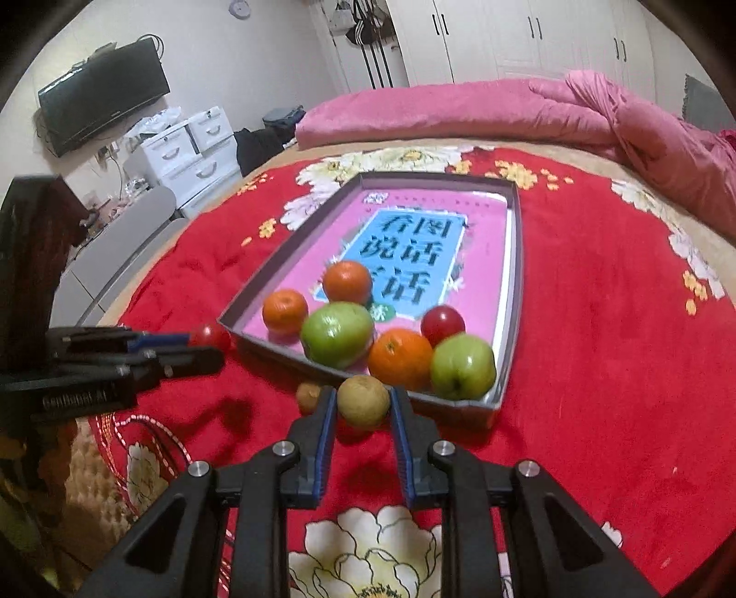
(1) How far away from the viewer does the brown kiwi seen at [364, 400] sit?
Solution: The brown kiwi seen at [364, 400] sits about 113mm away.
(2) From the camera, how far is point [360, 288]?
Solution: Estimated at 222mm.
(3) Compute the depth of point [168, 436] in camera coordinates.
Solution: Around 190mm.
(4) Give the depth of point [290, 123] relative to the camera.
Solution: Around 1730mm.
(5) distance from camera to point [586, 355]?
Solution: Depth: 161mm.
